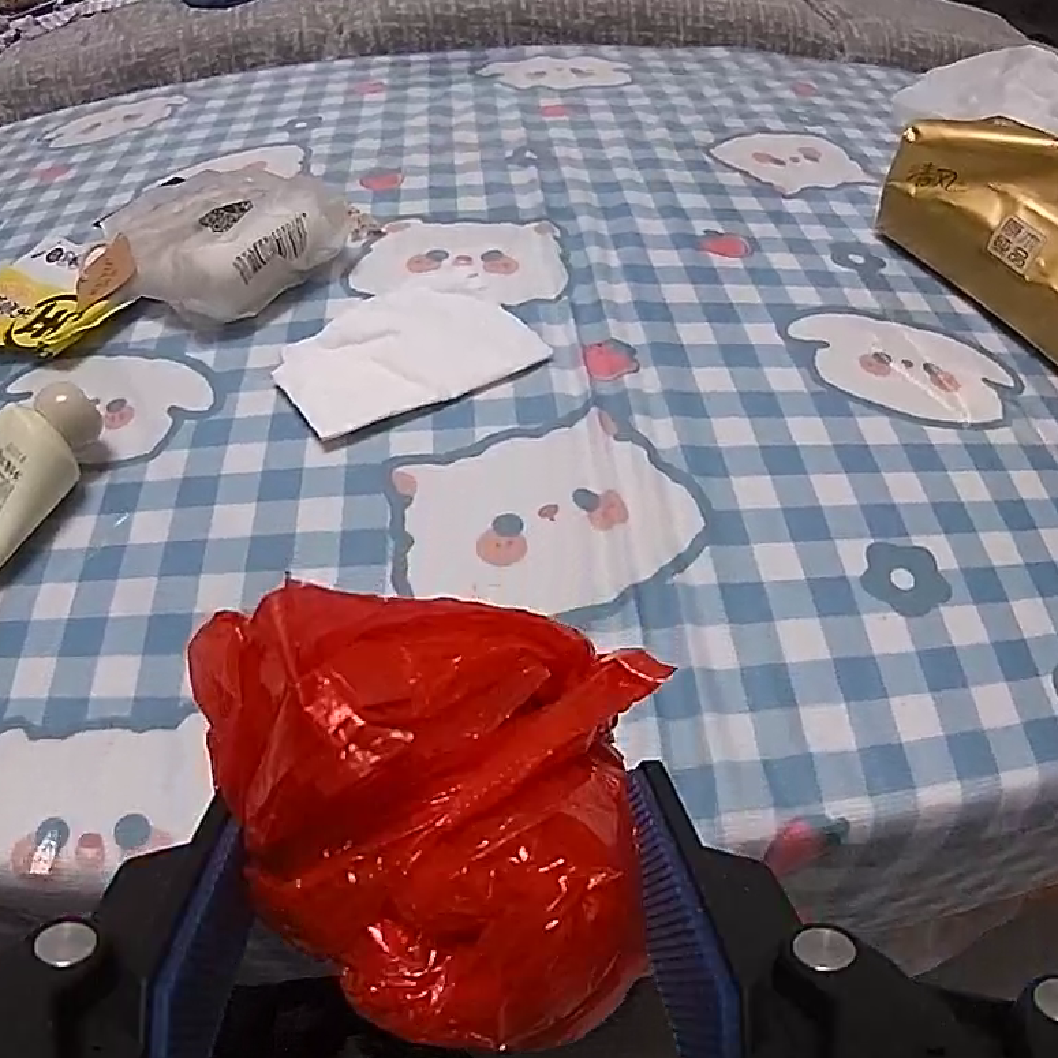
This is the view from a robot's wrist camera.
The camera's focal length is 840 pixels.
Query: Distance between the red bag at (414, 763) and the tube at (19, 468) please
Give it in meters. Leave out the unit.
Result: 0.223
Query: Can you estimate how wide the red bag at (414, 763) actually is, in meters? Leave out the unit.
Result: 0.051
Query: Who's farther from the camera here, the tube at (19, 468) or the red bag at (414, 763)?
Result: tube
